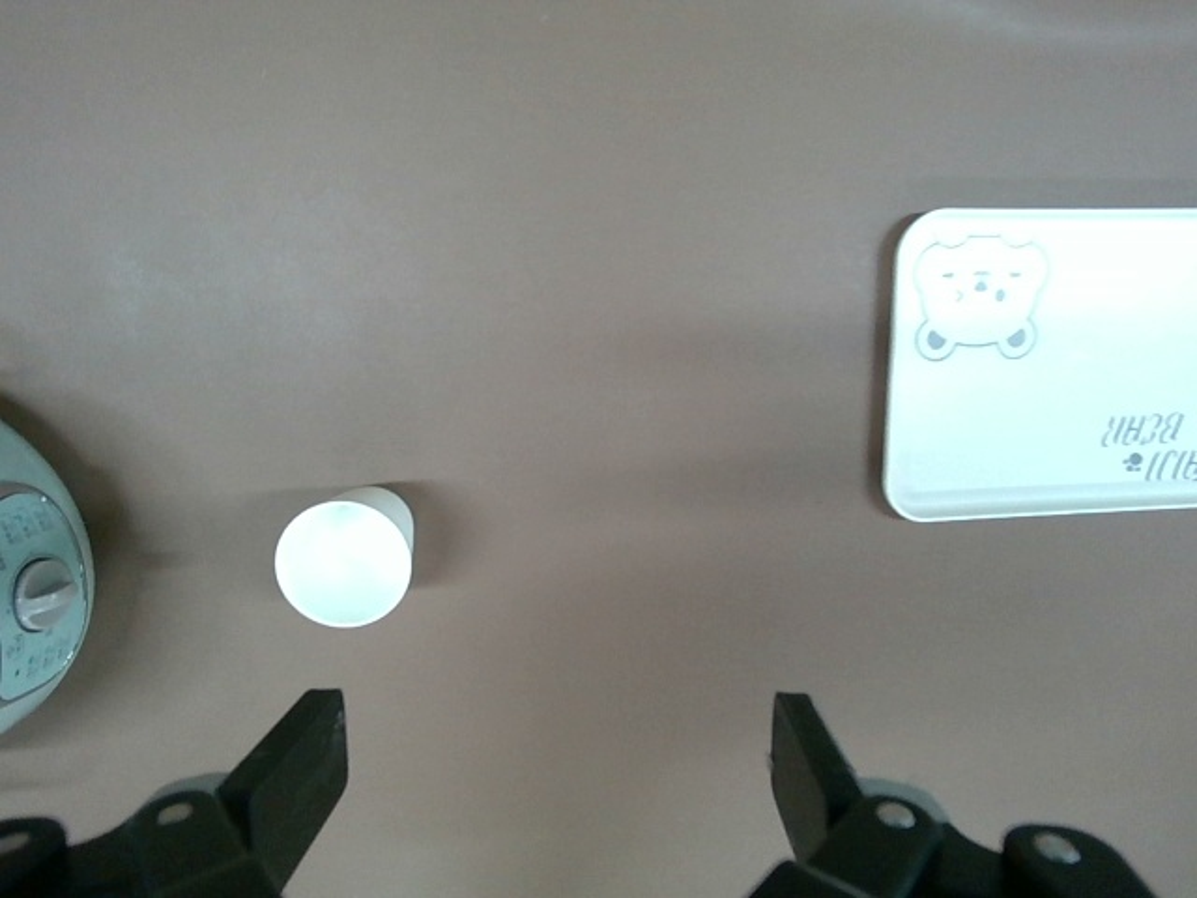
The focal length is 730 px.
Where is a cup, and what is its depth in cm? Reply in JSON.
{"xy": [343, 556], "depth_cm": 41.8}
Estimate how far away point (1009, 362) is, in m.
0.533
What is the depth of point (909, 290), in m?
0.513
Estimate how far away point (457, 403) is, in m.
0.490
